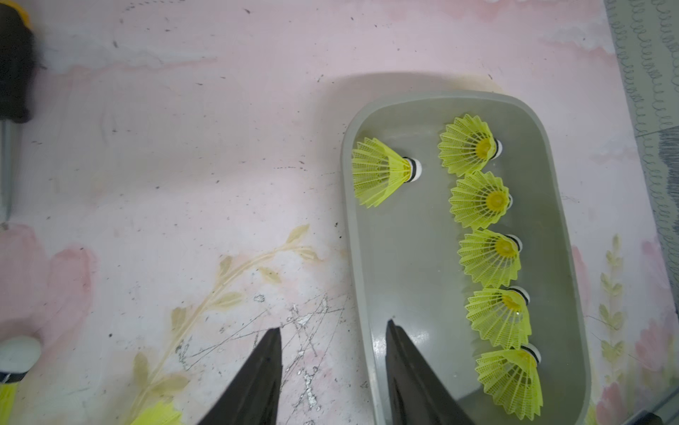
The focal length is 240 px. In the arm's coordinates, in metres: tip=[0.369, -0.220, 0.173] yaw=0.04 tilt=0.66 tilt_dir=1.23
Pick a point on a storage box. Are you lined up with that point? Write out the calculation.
Storage box: pixel (358, 265)
Spot straight below the gripper: (292, 280)
Gap right in the picture ≈ 0.048 m
Gap up in the picture ≈ 0.018 m
Picture right, in the arm's axes = (cos(yaw), sin(yaw)) = (cos(0.04), sin(0.04)) = (0.999, 0.040)
Picture up, in the arm's axes = (-sin(yaw), cos(yaw)) = (-0.040, 0.999)
Move = gap right * picture right + gap up * picture up = 0.048 * (0.999, 0.040) + 0.018 * (-0.040, 0.999) = (0.047, 0.020) m
Goal = tip + move = (0.369, -0.220) + (0.047, 0.020) = (0.416, -0.200) m
Length of the move = sqrt(0.047^2 + 0.020^2) = 0.051 m
Lined up (within 0.02 m)? 0.051 >= 0.02, so no
